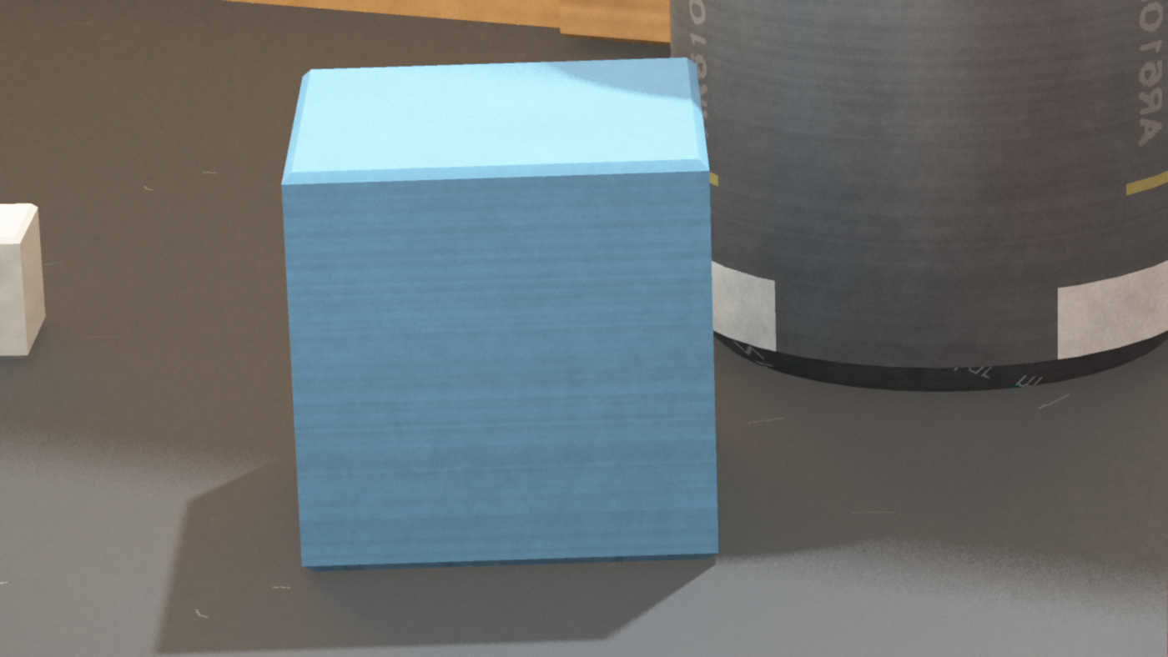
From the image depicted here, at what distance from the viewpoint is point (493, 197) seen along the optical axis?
0.642 metres

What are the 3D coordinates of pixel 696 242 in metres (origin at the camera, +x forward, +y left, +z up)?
(0.644, -0.016, 0.012)

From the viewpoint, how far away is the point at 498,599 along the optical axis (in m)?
0.647

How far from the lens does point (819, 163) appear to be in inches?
28.20

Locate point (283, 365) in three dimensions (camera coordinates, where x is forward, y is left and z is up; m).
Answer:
(0.751, 0.049, -0.006)

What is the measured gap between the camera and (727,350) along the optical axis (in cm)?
75.2

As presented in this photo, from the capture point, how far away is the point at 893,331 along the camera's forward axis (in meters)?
0.720

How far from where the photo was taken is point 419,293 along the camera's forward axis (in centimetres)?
64.6

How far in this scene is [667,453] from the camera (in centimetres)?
65.4

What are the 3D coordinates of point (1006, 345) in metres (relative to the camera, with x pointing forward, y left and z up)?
(0.720, -0.066, -0.003)

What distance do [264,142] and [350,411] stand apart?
0.780 ft

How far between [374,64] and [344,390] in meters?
0.294

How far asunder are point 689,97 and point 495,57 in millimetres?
269

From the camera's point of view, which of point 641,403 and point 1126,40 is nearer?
point 641,403

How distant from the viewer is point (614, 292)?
0.646 m

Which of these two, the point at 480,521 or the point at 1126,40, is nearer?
the point at 480,521

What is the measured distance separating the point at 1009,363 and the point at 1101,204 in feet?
0.094

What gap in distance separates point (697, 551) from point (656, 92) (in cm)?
7.0

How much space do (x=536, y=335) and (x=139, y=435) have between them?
3.81 inches

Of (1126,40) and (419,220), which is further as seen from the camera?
(1126,40)

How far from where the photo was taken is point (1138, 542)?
66.1 centimetres
